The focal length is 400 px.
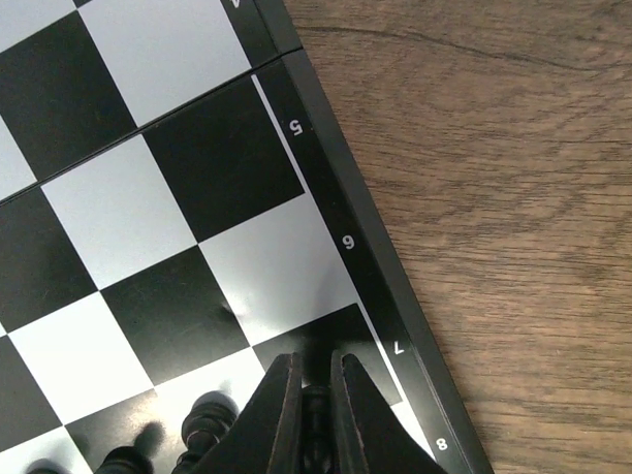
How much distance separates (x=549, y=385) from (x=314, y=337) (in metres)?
0.08

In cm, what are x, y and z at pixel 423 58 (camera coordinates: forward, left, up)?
(11.1, -3.0, 4.9)

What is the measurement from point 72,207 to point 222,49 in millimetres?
57

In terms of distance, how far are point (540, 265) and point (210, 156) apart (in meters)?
0.10

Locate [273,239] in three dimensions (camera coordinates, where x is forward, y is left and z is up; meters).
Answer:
(0.105, 0.011, -0.001)

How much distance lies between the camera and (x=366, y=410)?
6.5 centimetres

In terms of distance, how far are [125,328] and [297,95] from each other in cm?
7.9

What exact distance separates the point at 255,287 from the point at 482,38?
0.299 ft

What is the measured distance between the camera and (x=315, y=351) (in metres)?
0.11

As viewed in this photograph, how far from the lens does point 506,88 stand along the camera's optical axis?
111 mm

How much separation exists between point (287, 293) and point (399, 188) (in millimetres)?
44

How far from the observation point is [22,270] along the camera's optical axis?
0.359 ft

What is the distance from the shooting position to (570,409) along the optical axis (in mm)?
127

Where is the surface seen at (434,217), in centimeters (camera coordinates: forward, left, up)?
(11.8, -3.5, 0.6)

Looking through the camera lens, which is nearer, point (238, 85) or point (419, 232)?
point (238, 85)

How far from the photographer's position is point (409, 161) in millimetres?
116

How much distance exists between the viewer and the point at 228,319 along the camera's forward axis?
10.9 cm

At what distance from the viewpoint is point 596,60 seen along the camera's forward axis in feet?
0.36

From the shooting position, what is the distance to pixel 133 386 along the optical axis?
114 millimetres
